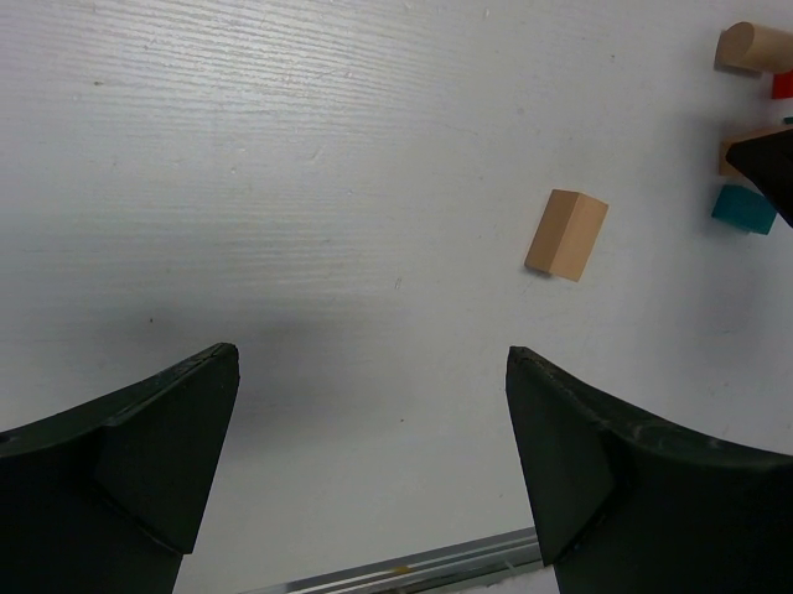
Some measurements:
1. If the teal block @ <741, 207> slid sideways at a constant speed, which way, right or left, would get it out of the photo sooner?
right
2. If the tan cube @ <574, 217> tows the teal block @ <741, 207> behind it, which way is the pair heading in the image, left or right?
left
3. If the image were flipped horizontally, which would be further left, the tan cube @ <574, 217> or the tan cylinder @ <750, 46>?
the tan cylinder
4. What sign is the tan cylinder @ <750, 46>'s horizontal offset from centre if leftward counts as positive, positive or negative?
negative
